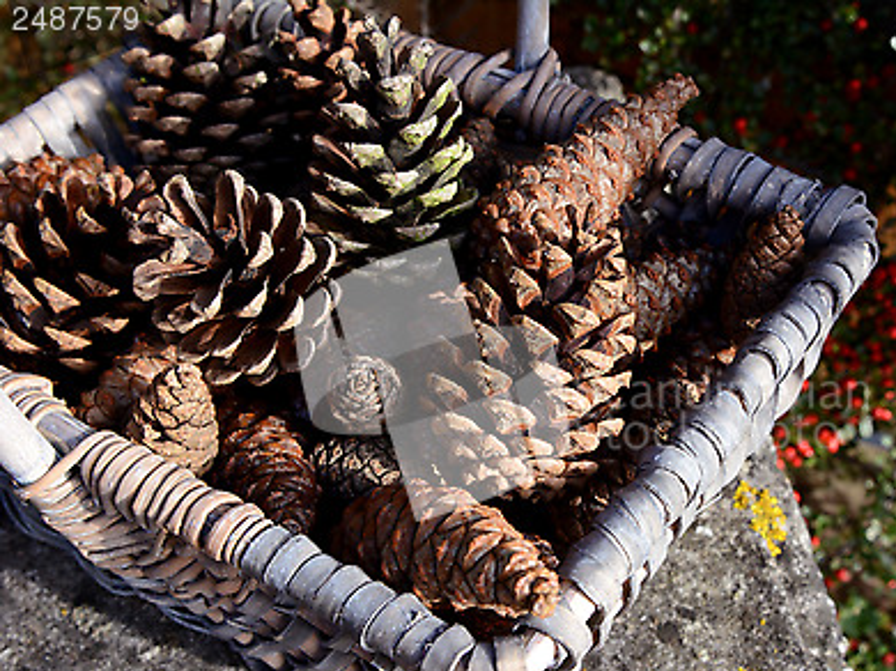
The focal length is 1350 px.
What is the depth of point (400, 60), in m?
0.47
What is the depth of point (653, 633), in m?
0.50
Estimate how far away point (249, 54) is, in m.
0.51
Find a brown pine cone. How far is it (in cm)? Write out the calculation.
Position in the image: (446, 550)
Opposite edges: (343, 515), (557, 589)
Apparent size = sqrt((557 - 343)^2 + (589 - 515)^2) = 226 px
True size ≈ 6.9 cm
Depth = focal length * true size / apparent size = 1350 * 6.9 / 226 = 41.2 cm
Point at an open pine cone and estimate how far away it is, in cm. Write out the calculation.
Position in the image: (389, 150)
Opposite edges: (382, 249), (398, 21)
Apparent size = sqrt((398 - 382)^2 + (249 - 21)^2) = 229 px
True size ≈ 7.9 cm
Depth = focal length * true size / apparent size = 1350 * 7.9 / 229 = 46.6 cm
